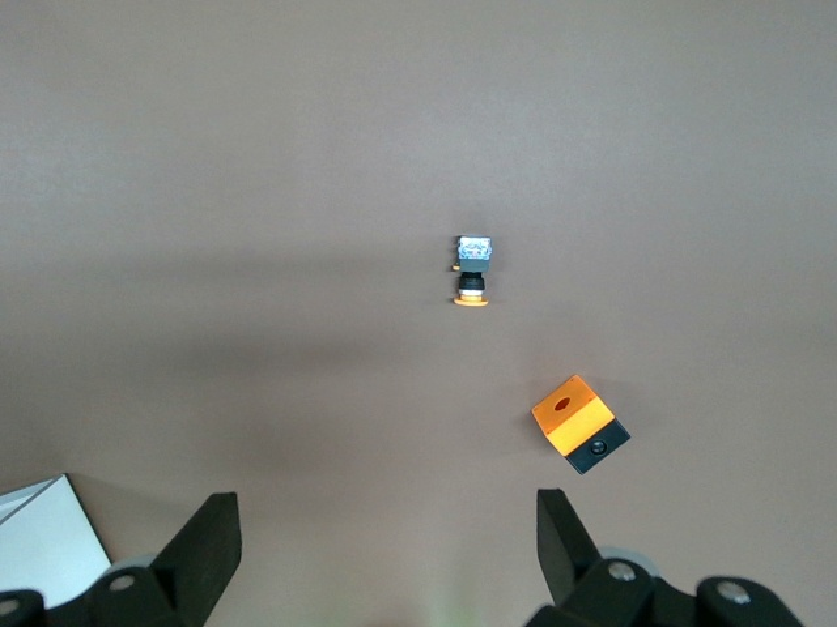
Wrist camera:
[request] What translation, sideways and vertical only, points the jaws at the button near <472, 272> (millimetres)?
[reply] Right by 72 mm, up by 61 mm.
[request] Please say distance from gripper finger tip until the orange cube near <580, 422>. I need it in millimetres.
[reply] Approximately 429 mm.
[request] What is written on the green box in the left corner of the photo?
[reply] The box-like object at the left is white, not green, and no writing can be seen on it.
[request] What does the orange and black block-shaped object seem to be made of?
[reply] Probably plastic
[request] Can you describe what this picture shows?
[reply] Two black gripper fingers reach in over a plain grey-beige surface holding a small part with a yellow end, an orange, yellow and black block-like object, and a white box-like object at the left edge.
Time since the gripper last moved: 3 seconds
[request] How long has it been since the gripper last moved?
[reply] It has been 3 seconds since the gripper last moved.
